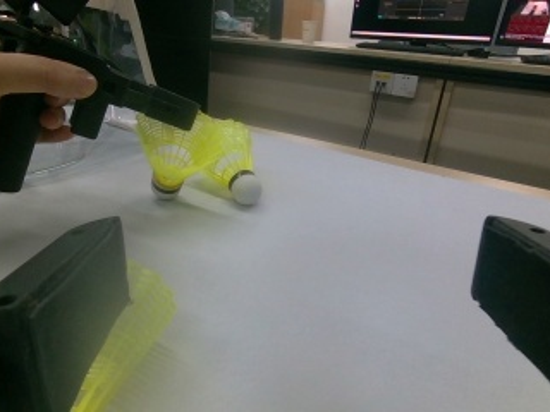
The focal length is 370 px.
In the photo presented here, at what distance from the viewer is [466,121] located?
1367 mm

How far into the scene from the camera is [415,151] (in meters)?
1.487

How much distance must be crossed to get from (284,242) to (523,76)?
1345mm

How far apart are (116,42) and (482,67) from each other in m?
1.289

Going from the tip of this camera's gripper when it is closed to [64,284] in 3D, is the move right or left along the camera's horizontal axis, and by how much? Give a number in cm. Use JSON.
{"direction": "left", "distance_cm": 4.2}

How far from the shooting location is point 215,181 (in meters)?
0.344

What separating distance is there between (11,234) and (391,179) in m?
0.349

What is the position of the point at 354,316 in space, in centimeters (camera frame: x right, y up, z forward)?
(4.5, -6.3, 21.2)

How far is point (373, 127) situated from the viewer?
1.532 meters

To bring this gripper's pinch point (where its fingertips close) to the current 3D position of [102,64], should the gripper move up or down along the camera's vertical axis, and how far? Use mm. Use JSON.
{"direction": "up", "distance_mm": 94}

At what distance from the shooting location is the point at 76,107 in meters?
0.244

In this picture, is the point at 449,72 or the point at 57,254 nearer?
the point at 57,254

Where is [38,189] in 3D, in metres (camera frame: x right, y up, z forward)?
(-0.214, 0.015, 0.331)

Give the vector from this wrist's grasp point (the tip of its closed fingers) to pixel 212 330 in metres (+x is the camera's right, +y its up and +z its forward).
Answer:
(-0.039, -0.059, 0.082)

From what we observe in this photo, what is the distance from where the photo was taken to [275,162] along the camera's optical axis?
430 millimetres

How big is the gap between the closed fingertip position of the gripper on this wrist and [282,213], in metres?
0.206

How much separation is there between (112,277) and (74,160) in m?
0.361

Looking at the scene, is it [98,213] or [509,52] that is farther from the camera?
[509,52]

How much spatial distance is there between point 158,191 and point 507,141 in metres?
1.381

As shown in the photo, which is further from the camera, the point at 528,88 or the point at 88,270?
the point at 528,88

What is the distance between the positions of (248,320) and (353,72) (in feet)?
4.784

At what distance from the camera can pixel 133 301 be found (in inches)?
5.92

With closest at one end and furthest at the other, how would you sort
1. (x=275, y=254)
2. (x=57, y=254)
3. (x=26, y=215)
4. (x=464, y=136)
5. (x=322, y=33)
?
(x=57, y=254), (x=275, y=254), (x=26, y=215), (x=464, y=136), (x=322, y=33)

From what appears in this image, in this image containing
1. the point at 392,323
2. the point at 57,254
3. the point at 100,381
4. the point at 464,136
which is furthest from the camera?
the point at 464,136

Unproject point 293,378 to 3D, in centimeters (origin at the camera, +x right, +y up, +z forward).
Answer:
(0.8, -8.0, 17.2)

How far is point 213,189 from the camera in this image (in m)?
0.352

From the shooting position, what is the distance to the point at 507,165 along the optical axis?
1.352 meters
